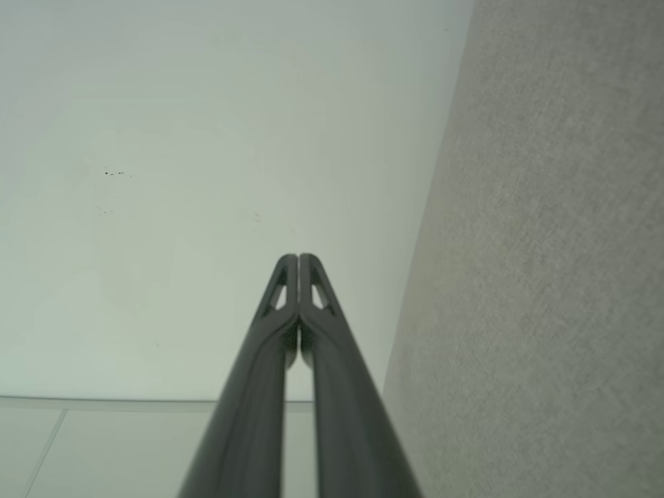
depth from camera for the spot at pixel (178, 163)
Use millimetres.
Answer: 544
whats closer to the camera the spot at pixel (423, 130) or the spot at pixel (335, 259)
Answer: spot at pixel (423, 130)
Distance of the spot at pixel (310, 210) from the lens in millimetres?
Answer: 616
What depth would a depth sensor at the camera report for the spot at pixel (22, 97) in millimetres?
Answer: 455
So how far away from us is the spot at pixel (320, 173) in this picture in millimetres?
Answer: 585
i need the depth for the spot at pixel (265, 211)
Use millimetres.
Answer: 604
Any idea how far the spot at pixel (178, 163) is from the spot at pixel (265, 211) in millimetres?
Answer: 166
